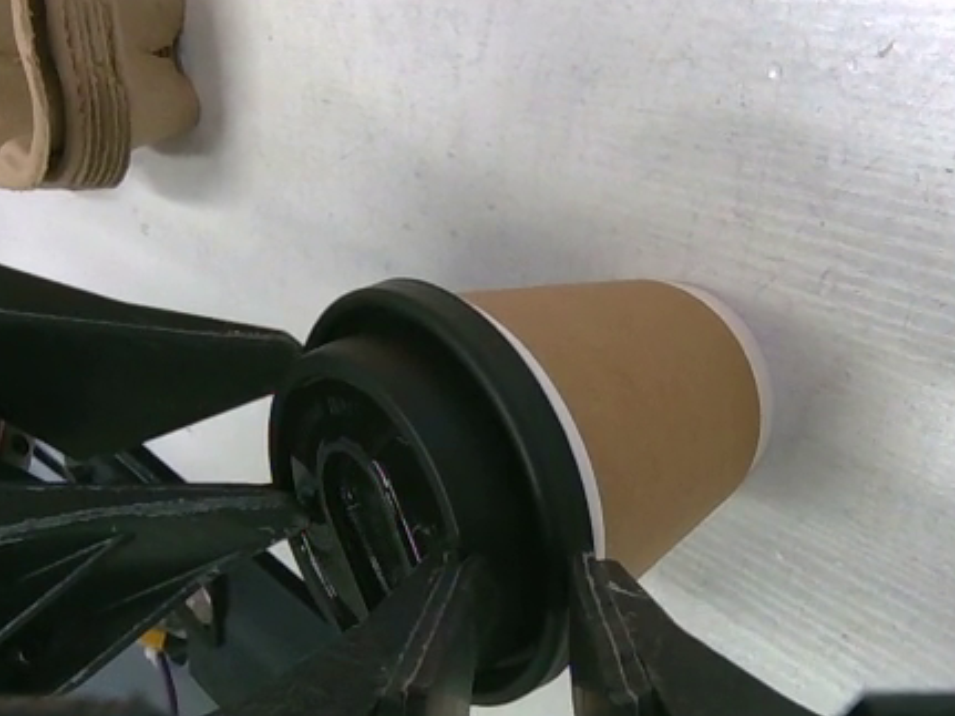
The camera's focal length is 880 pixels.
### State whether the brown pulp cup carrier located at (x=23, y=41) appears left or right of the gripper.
left

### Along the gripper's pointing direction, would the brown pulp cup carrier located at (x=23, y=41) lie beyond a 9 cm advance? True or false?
true

